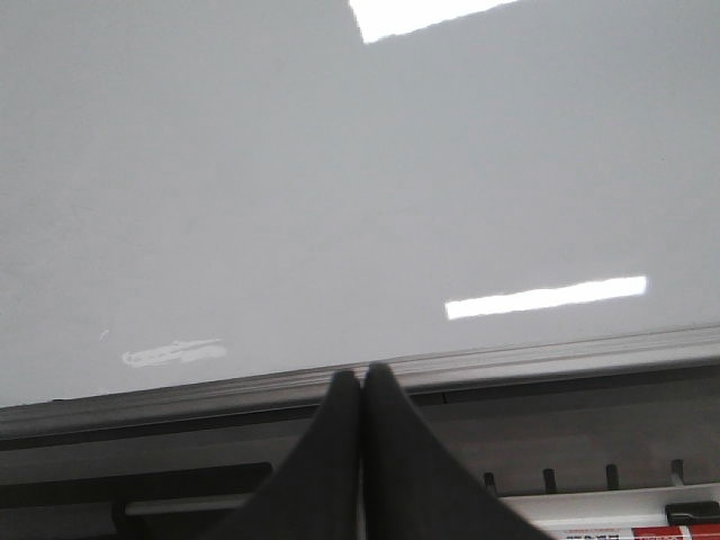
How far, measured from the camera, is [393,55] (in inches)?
13.62

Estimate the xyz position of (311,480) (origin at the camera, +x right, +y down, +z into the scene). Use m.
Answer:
(-0.007, 0.030, 0.073)

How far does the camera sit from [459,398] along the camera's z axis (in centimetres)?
31.7

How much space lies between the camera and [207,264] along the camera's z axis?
0.36 metres

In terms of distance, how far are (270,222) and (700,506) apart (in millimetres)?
326

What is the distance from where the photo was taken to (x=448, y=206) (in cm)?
32.4

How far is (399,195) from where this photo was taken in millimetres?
332

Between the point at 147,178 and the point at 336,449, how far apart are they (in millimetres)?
342

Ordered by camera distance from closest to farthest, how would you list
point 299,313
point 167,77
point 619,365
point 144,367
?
point 619,365
point 299,313
point 144,367
point 167,77

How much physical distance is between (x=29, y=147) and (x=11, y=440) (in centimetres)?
20.8

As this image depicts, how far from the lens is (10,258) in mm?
400

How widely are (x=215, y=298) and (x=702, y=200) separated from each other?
28.5cm

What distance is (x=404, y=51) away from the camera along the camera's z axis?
0.34 metres

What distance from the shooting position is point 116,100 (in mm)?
395

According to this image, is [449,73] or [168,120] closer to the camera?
[449,73]

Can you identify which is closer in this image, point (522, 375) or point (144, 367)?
point (522, 375)

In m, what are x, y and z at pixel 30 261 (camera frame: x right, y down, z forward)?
(-0.237, 0.003, 0.395)

